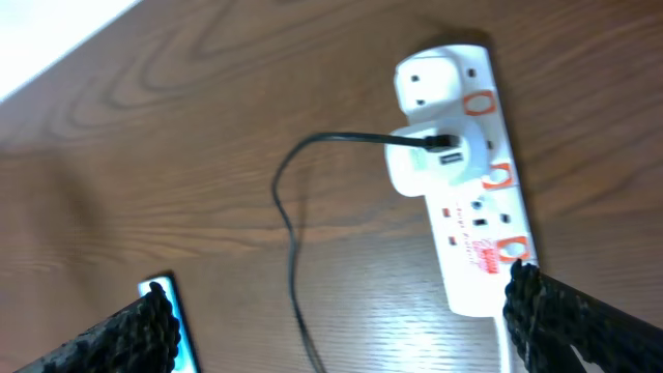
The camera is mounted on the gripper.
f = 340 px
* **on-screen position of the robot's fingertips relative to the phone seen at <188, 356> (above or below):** Above.
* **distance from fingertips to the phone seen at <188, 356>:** 17.4 in.
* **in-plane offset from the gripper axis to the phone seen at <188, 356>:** Left 7.4 in / down 12.7 in.
